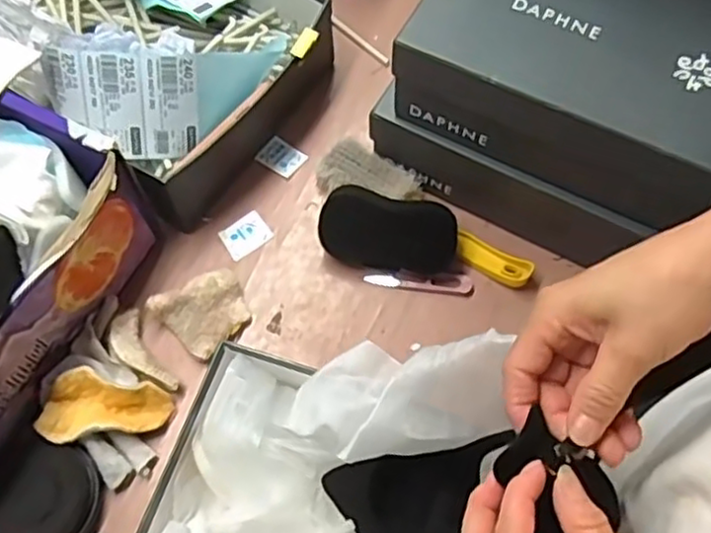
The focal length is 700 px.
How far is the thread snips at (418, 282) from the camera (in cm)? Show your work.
Opposite edges: (364, 275), (474, 287)
Actual size ≈ 10.5 cm
Apparent size = √((474 - 364)² + (287 - 275)²) = 111 px
Distance from the camera = focal length × actual size / apparent size = 700 × 10.5 / 111 = 66.2 cm
